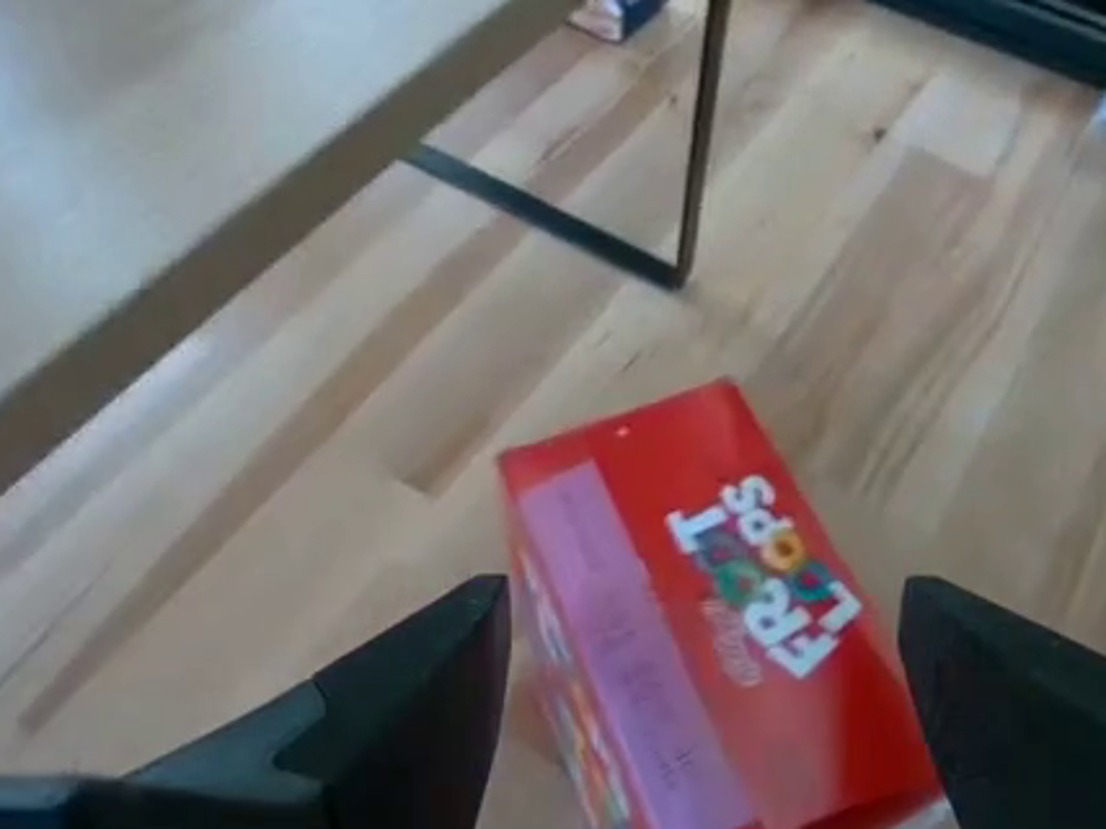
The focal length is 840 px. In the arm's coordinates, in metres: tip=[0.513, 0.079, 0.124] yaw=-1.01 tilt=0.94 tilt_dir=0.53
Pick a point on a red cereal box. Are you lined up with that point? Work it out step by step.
Red cereal box: at (701, 662)
Where the gripper would land if lowered straight down: (716, 626)
Error right in the picture ≈ -0.003 m
Error up in the picture ≈ -0.005 m
Picture right, in the arm's axes = (cos(yaw), sin(yaw)) = (cos(-1.01), sin(-1.01)) = (0.532, -0.847)
Picture up, in the arm's axes = (-sin(yaw), cos(yaw)) = (0.847, 0.532)
Move = error right · picture right + error up · picture up = -0.003 · (0.532, -0.847) + (-0.005) · (0.847, 0.532) = (-0.006, 0.000) m
Goal = tip + move = (0.513, 0.079) + (-0.006, 0.000) = (0.507, 0.079) m
Distance to move = √((-0.006)² + 0.000²) = 0.006 m
Lined up (within 0.02 m)? 0.006 < 0.02, so yes
